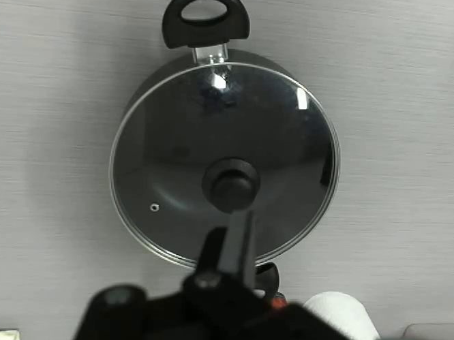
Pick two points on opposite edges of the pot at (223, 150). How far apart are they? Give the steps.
Physical span ≈ 25.5 cm
Edges: (184, 265), (266, 59)
Span in the image = √((266 - 184)² + (265 - 59)²) = 222 px
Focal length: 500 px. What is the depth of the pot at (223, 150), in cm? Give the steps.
Depth = focal length × physical span / span in the image = 500 × 25.5 / 222 = 57.4 cm
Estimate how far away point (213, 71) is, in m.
0.50
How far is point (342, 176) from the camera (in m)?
0.70
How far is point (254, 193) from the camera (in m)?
0.53
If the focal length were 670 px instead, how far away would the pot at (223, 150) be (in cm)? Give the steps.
Depth = focal length × physical span / span in the image = 670 × 25.5 / 222 = 77.0 cm
